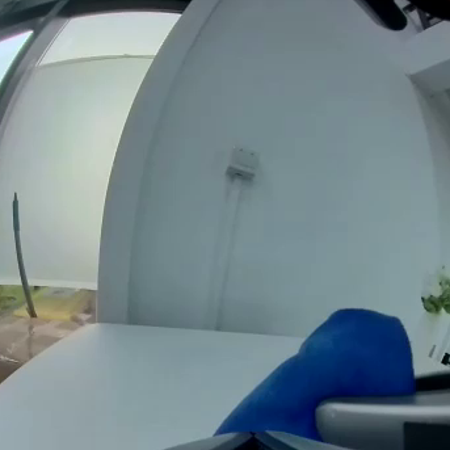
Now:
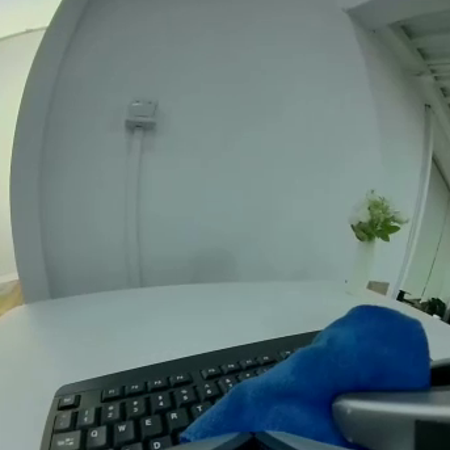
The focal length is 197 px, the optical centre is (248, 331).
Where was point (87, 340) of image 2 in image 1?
[199, 389]
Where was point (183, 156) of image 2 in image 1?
[274, 213]
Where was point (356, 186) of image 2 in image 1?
[415, 252]
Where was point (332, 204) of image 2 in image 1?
[395, 268]
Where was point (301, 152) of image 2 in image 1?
[373, 219]
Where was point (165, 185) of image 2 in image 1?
[256, 238]
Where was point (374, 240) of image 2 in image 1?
[440, 312]
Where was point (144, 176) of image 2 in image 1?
[239, 226]
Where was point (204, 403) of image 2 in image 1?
out of view
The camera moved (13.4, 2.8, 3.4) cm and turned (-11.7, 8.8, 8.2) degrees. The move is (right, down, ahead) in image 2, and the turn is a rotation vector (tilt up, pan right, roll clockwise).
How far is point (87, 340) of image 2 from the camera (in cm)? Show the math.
Match in image 1: (199, 389)
Lens distortion: too large to triangulate
Estimated depth ≈ 24.7 cm
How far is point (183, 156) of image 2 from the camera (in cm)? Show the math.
Match in image 1: (274, 213)
Lens distortion: too large to triangulate
Estimated depth ≈ 46.1 cm
